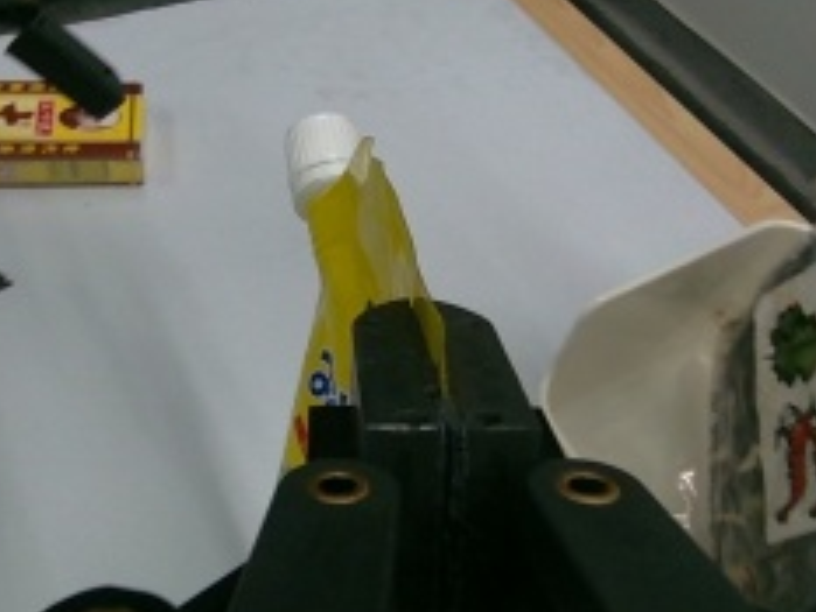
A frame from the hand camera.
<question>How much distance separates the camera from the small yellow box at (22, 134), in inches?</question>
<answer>15.7 inches</answer>
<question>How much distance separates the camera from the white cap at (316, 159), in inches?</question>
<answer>7.3 inches</answer>
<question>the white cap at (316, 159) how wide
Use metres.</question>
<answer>0.021 metres</answer>
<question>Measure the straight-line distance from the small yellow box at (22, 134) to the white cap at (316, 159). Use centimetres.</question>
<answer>27.3 centimetres</answer>
